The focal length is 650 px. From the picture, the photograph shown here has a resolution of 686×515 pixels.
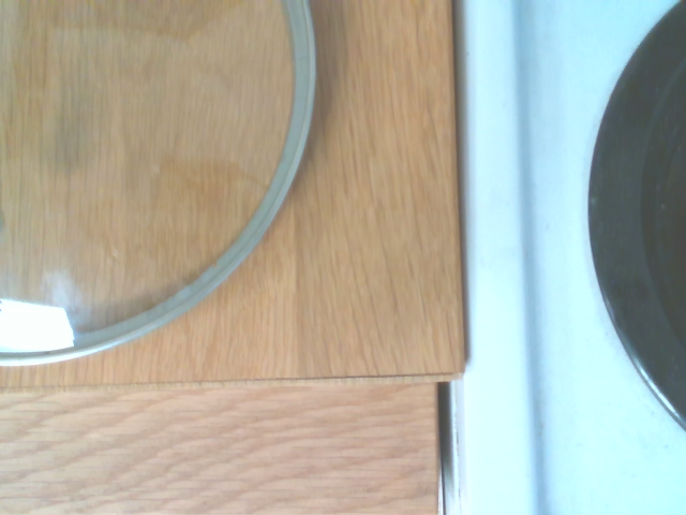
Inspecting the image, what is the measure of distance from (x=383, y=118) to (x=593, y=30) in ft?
0.294

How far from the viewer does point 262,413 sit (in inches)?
10.23

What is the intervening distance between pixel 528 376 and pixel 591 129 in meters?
0.100

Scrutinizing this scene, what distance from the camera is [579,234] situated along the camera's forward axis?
257 mm

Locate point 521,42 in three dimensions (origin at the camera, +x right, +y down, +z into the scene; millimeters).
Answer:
(70, -83, 260)

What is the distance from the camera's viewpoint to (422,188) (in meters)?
0.255

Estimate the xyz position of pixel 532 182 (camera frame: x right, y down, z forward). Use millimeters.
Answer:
(74, -27, 258)

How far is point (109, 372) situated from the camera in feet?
0.838

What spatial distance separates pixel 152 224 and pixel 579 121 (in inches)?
6.77

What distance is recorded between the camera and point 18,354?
0.253 meters

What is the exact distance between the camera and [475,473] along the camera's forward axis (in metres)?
0.259

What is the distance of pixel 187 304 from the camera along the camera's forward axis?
25.2 centimetres

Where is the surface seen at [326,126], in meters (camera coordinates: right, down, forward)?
(-0.007, -0.049, 0.256)

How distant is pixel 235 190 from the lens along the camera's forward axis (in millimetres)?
254

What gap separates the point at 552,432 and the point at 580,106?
5.07 inches

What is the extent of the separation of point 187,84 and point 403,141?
0.287ft

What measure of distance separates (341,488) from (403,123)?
0.480ft

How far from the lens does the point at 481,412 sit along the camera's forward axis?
0.258m
